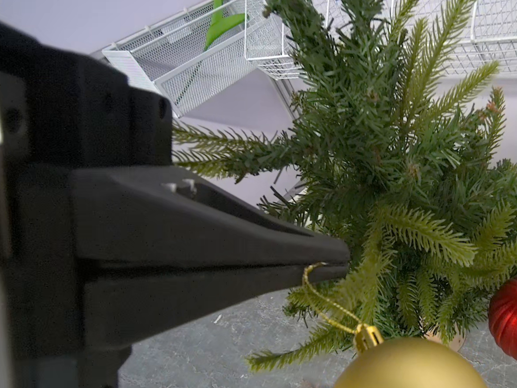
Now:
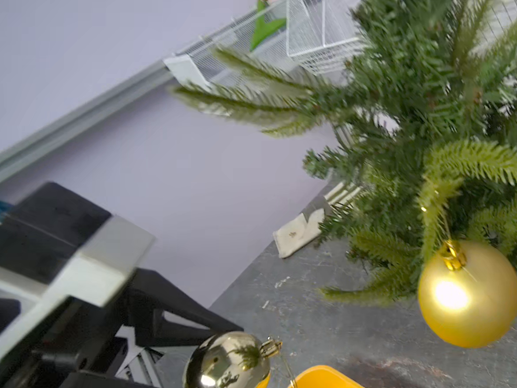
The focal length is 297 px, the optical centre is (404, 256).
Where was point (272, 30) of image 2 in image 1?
[231, 25]
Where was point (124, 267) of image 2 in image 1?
moved
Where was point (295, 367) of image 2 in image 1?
out of view
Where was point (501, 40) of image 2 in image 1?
[449, 97]
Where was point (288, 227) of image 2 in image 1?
hidden
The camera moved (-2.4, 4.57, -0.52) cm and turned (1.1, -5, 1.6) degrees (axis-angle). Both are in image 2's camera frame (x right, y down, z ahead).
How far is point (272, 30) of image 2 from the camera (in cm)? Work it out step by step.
Same point in image 1: (231, 25)
Lens distortion: small, but non-square pixels can throw off triangulation
Estimated depth ≈ 66.1 cm
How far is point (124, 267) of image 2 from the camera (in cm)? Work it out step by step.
Same point in image 1: it moved, so can't triangulate
Estimated depth ≈ 13.7 cm
